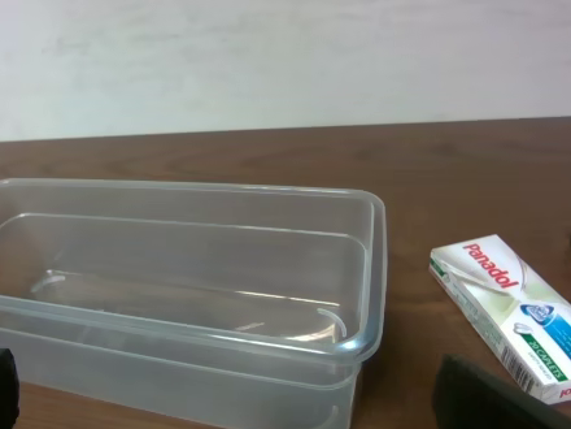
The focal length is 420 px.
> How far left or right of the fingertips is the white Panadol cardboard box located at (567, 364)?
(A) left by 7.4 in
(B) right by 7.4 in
(B)
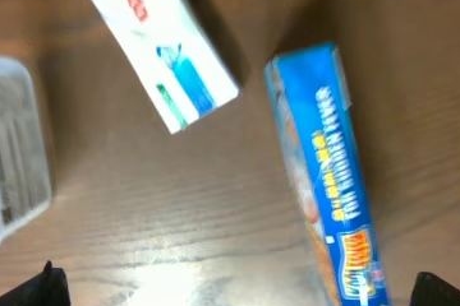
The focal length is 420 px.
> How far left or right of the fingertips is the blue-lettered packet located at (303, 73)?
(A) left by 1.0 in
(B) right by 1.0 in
(B)
